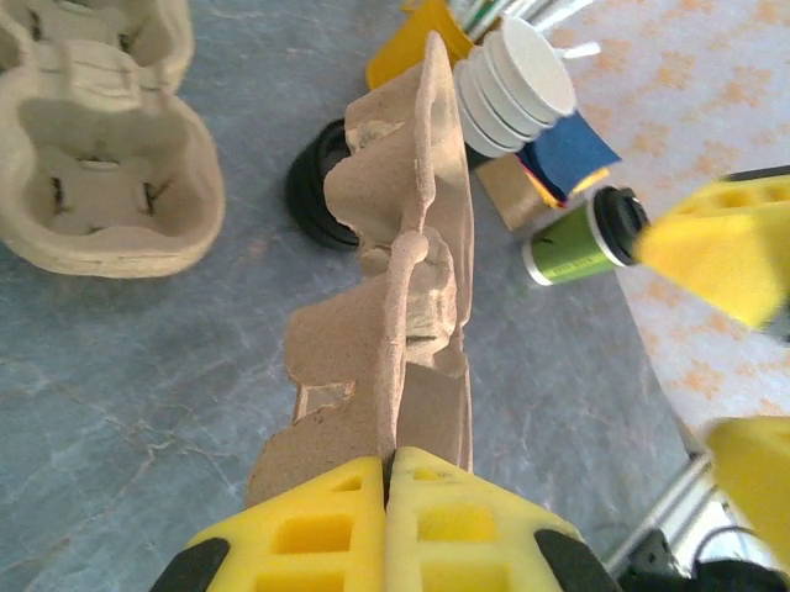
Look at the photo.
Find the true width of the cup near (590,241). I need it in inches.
2.9 in
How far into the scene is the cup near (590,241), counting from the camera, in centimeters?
49.5 cm
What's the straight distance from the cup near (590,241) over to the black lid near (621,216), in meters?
0.037 m
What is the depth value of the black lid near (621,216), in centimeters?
48.3 cm
